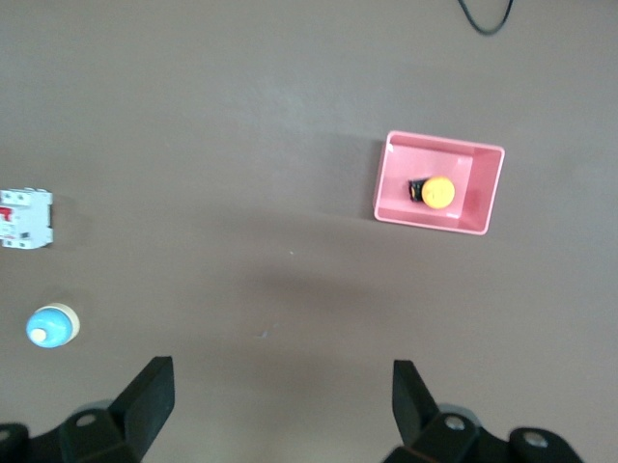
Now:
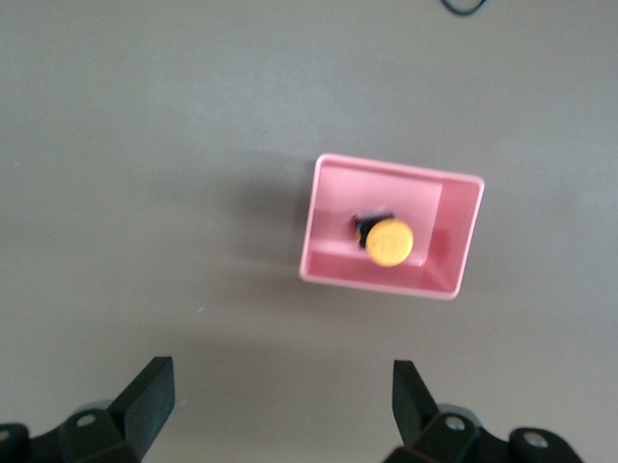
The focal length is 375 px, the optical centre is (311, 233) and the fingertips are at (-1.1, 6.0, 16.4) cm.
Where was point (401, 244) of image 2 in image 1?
[446, 192]
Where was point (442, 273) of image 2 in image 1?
[474, 218]
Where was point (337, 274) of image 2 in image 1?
[399, 217]
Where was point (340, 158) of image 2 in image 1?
[404, 134]
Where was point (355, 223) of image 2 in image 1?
[410, 185]
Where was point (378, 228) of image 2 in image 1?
[429, 181]
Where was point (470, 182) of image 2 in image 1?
[494, 150]
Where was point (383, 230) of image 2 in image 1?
[434, 183]
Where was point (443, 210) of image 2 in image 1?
[474, 174]
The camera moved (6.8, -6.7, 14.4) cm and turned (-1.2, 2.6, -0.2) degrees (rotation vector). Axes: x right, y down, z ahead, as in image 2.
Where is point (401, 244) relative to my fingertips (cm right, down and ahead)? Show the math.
In image 1: (446, 192)
Lens distortion: small
Without the rotation = (446, 192) rotated by (1.2, -2.6, 0.2) degrees = (428, 185)
Parallax in y = 185 - 244 = -59 px
Pixels from centre = 185 - 233 = -48 px
Depth = (focal length × move down - pixels from centre × move ahead) / parallax = (375 × (-6.7) - (-48) × 14.4) / (-59) = (-2512.5 - (-691.2)) / (-59) = -1821.3 / (-59) = 30.9 cm
Right of the camera = (x - centre x) × depth / focal length = (401 - 311) × 30.9 / 375 = 7.4 cm
Down from the camera = (y - centre y) × depth / focal length = (244 - 233) × 30.9 / 375 = 0.9 cm
From the fingertips = (right, down, depth) - fingertips = (7.4, 0.9, 30.9) - (-1.1, 6.0, 16.4) = (8.5, -5.1, 14.5) cm
Between the fingers? no
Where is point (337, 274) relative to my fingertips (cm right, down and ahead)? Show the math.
In image 1: (399, 217)
Lens distortion: small
Without the rotation = (399, 217) rotated by (1.2, -2.6, 0.2) degrees = (381, 210)
Parallax in y = 210 - 274 = -64 px
Pixels from centre = 210 - 233 = -23 px
Depth = (focal length × move down - pixels from centre × move ahead) / parallax = (375 × (-6.7) - (-23) × 14.4) / (-64) = (-2512.5 - (-331.2)) / (-64) = -2181.3 / (-64) = 34.1 cm
Right of the camera = (x - centre x) × depth / focal length = (337 - 311) × 34.1 / 375 = 2.4 cm
Down from the camera = (y - centre y) × depth / focal length = (274 - 233) × 34.1 / 375 = 3.7 cm
From the fingertips = (right, down, depth) - fingertips = (2.4, 3.7, 34.1) - (-1.1, 6.0, 16.4) = (3.5, -2.3, 17.7) cm
Between the fingers? no
